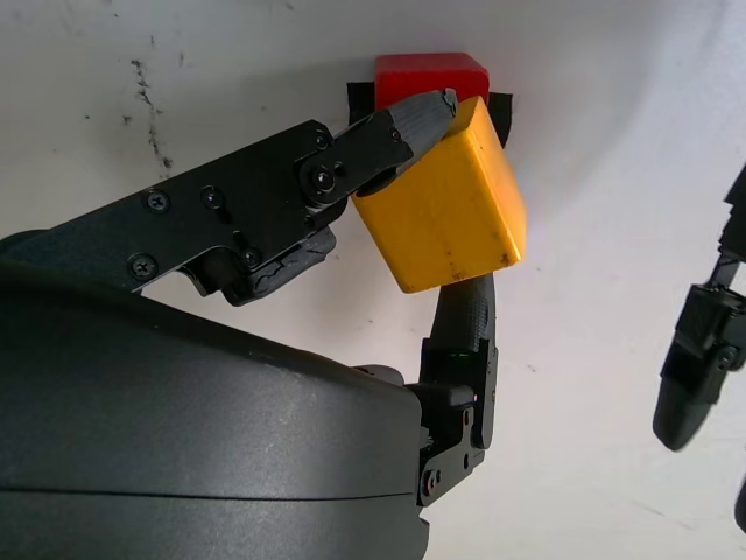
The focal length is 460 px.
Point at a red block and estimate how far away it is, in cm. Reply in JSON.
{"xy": [405, 76], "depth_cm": 18.4}
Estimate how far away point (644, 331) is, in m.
0.324
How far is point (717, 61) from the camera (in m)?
0.225
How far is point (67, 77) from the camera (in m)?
0.229
